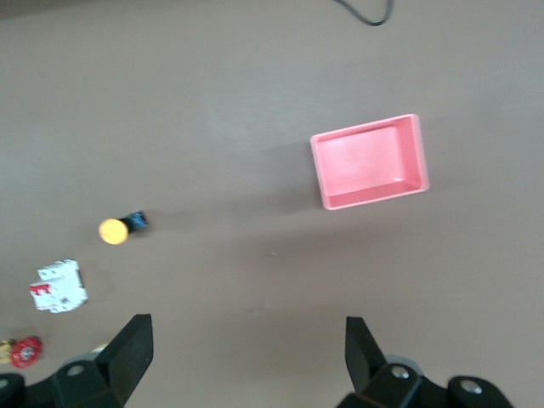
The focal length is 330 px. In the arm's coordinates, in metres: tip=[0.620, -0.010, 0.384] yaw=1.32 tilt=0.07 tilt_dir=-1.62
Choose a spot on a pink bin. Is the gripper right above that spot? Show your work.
Pink bin: at (369, 161)
Where the gripper would land: (280, 211)
Gap right in the picture ~ 0.143 m
Gap up in the picture ~ 0.079 m
Picture right, in the arm's axes = (cos(yaw), sin(yaw)) = (cos(1.32), sin(1.32)) = (0.248, 0.969)
Picture up, in the arm's axes = (-sin(yaw), cos(yaw)) = (-0.969, 0.248)
Move = gap right * picture right + gap up * picture up = 0.143 * (0.248, 0.969) + 0.079 * (-0.969, 0.248) = (-0.041, 0.158) m
New position = tip + move = (0.620, -0.010) + (-0.041, 0.158) = (0.579, 0.148) m
Distance to move = sqrt((-0.041)**2 + 0.158**2) = 0.163 m
Lined up (within 0.02 m)? 0.163 >= 0.02, so no
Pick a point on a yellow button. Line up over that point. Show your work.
Yellow button: at (112, 229)
Where the gripper would land: (280, 211)
Gap right in the picture ~ -0.248 m
Gap up in the picture ~ -0.015 m
Picture right, in the arm's axes = (cos(yaw), sin(yaw)) = (cos(1.32), sin(1.32)) = (0.248, 0.969)
Picture up, in the arm's axes = (-sin(yaw), cos(yaw)) = (-0.969, 0.248)
Move = gap right * picture right + gap up * picture up = -0.248 * (0.248, 0.969) + (-0.015) * (-0.969, 0.248) = (-0.047, -0.244) m
New position = tip + move = (0.620, -0.010) + (-0.047, -0.244) = (0.573, -0.254) m
Distance to move = sqrt((-0.047)**2 + (-0.244)**2) = 0.248 m
Lined up before the move (within 0.02 m)? 0.248 >= 0.02, so no
